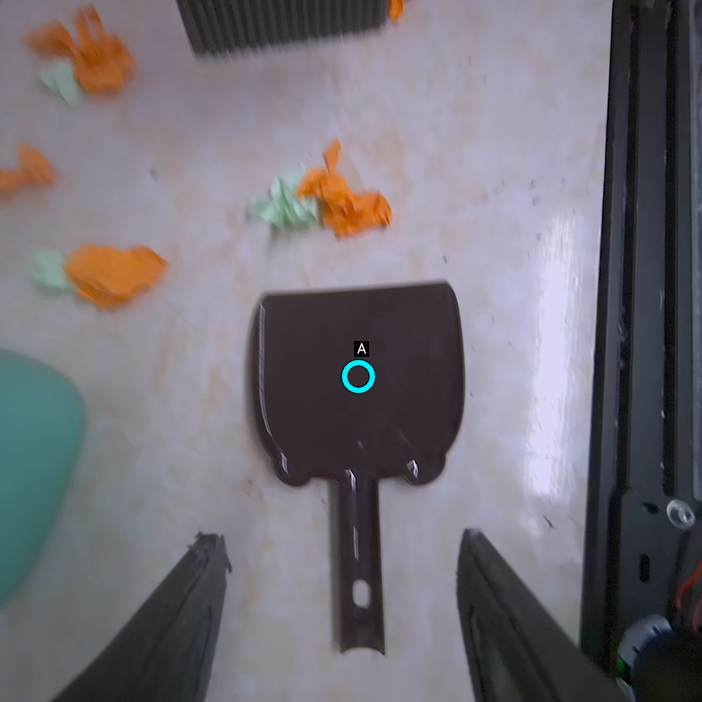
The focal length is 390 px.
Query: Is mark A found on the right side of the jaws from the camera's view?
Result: Yes
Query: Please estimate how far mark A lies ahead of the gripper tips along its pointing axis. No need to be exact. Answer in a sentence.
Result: Along the tool axis, mark A sits beyond the tool tip by 20 cm.
